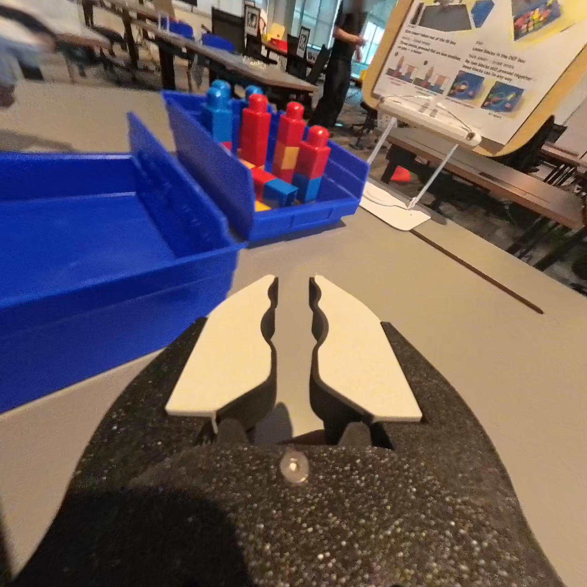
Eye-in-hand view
> The point at 15,9: less than 0.6 m from camera? Return JSON.
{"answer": true}
> What depth does the camera see the point at 39,94 at? [m] Roughly is fine. Return JSON.
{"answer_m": 0.52}
> Give me the difference in range between the point at 100,81 and the point at 91,393, the first being farther. [m] Roughly is fine. Return JSON.
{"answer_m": 3.03}
> How far is the point at 307,70 from me, looking through this camera? [m] Roughly is fine. Return JSON.
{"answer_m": 3.96}
> Where along the depth axis is the point at 428,319, counting from the camera? [m] Roughly is fine. Return JSON.
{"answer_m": 0.33}
> how far away is the point at 100,81 from the point at 453,81
[m] Roughly is fine. Return JSON.
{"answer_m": 4.60}
> Tell me how far into the scene the point at 453,81 sits, measured from the camera. [m] Roughly is fine. Return JSON.
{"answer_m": 0.44}
> how far is it the point at 39,94 to the point at 15,9
[m] Roughly is fine. Return JSON.
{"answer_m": 0.36}
